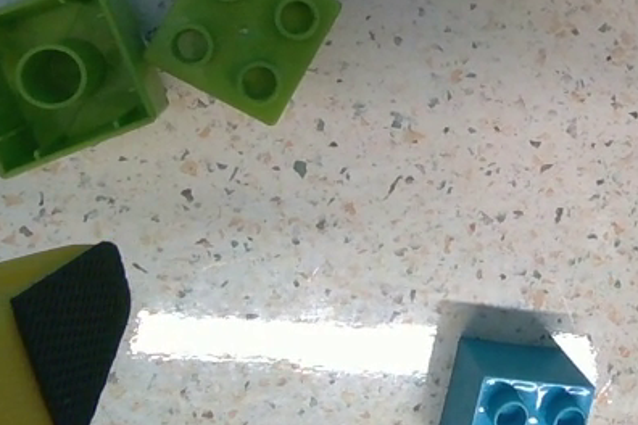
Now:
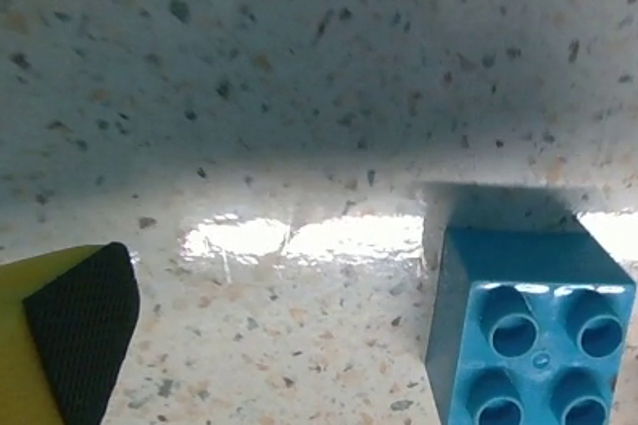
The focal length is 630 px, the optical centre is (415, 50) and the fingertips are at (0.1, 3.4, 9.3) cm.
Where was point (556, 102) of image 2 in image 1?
[544, 249]
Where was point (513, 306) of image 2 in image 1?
[511, 397]
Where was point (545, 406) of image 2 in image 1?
out of view
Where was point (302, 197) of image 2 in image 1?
[363, 306]
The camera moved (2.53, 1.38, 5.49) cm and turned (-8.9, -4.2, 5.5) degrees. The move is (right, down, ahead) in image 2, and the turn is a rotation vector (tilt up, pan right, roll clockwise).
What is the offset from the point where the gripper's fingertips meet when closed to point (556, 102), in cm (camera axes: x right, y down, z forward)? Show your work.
Match in image 1: (544, 249)
Lens distortion: small
With the camera's turn undone = (544, 249) rotated by (8.9, 4.2, -5.5) degrees = (601, 133)
Parallax in x = 601 − 556 = 45 px
Pixels from centre = 601 − 415 = 186 px
Depth = (focal length × move right − pixels from centre × move ahead) / parallax = (630 × 2.53 − 186 × 5.49) / 45 = (1593.9 − 1021.14) / 45 = 572.76 / 45 = 12.7 cm
Right of the camera = (x − centre x) × depth / focal length = (556 − 415) × 12.7 / 630 = 2.8 cm
Down from the camera = (y − centre y) × depth / focal length = (102 − 50) × 12.7 / 630 = 1.0 cm
From the fingertips = (right, down, depth) − fingertips = (2.8, 1.0, 12.7) − (0.1, 3.4, 9.3) = (2.7, -2.4, 3.4) cm
Between the fingers? no
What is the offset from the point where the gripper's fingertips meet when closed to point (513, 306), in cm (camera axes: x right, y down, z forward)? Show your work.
Match in image 1: (511, 397)
Lens distortion: small
With the camera's turn undone = (511, 397) rotated by (8.9, 4.2, -5.5) degrees = (577, 271)
Parallax in x = 577 − 513 = 64 px
Pixels from centre = 577 − 415 = 162 px
Depth = (focal length × move right − pixels from centre × move ahead) / parallax = (630 × 2.53 − 162 × 5.49) / 64 = (1593.9 − 889.38) / 64 = 704.52 / 64 = 11.0 cm
Right of the camera = (x − centre x) × depth / focal length = (513 − 415) × 11.0 / 630 = 1.7 cm
Down from the camera = (y − centre y) × depth / focal length = (306 − 50) × 11.0 / 630 = 4.5 cm
From the fingertips = (right, down, depth) − fingertips = (1.7, 4.5, 11.0) − (0.1, 3.4, 9.3) = (1.6, 1.1, 1.7) cm
Between the fingers? maybe
